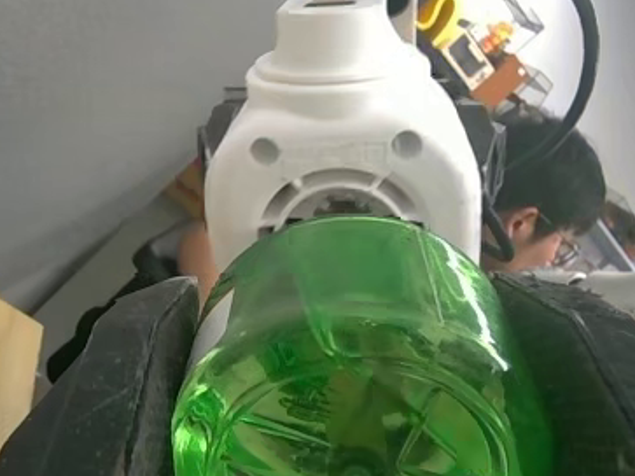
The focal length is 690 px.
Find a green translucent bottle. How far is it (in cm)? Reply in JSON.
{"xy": [361, 433], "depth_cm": 7.9}
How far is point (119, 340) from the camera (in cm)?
7.9
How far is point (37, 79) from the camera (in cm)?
72.2
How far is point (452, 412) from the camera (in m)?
0.076
